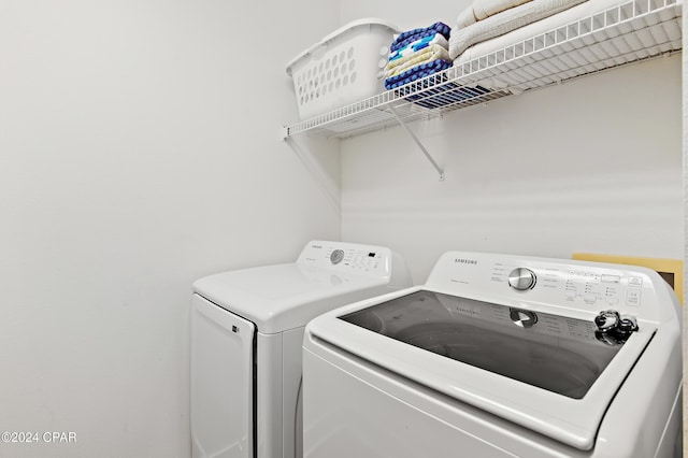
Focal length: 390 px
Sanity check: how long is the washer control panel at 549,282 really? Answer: 2.0 feet.
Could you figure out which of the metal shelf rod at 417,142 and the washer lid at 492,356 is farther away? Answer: That's the metal shelf rod.
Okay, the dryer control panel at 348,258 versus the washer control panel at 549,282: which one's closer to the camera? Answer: Should be the washer control panel.
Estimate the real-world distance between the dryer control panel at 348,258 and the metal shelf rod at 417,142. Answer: Somewhere around 1.7 feet.
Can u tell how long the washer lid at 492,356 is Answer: Roughly 2.0 feet.
